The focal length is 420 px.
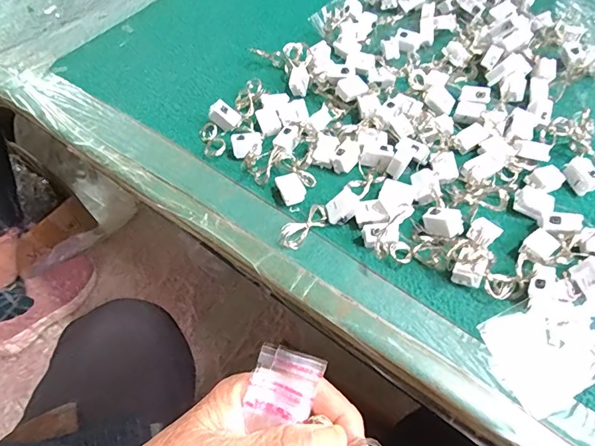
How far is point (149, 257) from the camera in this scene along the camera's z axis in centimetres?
102.0

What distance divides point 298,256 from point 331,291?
4.0 centimetres

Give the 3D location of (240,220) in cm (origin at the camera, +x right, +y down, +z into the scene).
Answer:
(-5.0, -0.3, 36.8)

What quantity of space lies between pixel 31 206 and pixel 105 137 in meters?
0.66

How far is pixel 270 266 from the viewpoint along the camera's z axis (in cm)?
33.9

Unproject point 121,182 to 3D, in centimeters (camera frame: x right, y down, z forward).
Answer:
(-16.7, -3.9, 40.3)

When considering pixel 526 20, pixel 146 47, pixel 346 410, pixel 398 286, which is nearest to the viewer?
pixel 346 410

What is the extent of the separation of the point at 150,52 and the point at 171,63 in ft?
0.12

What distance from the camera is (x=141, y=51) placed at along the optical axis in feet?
1.66

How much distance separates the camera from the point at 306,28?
0.53 meters

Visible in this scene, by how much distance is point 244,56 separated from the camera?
487mm

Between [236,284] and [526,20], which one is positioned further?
[236,284]

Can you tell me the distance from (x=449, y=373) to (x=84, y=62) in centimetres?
51.8

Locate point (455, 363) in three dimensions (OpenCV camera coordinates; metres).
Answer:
(0.108, 0.096, 0.290)

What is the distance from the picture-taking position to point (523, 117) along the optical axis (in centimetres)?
38.7

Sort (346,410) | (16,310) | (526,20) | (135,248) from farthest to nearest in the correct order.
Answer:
(135,248) → (16,310) → (526,20) → (346,410)

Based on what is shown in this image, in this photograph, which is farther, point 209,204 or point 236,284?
point 236,284

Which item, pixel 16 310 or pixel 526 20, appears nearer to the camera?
pixel 526 20

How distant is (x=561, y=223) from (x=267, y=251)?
0.746ft

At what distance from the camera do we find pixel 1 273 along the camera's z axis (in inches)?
32.98

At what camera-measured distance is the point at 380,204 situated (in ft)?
1.14

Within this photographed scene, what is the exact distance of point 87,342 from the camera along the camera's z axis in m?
0.46

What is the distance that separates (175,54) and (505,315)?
0.44 metres
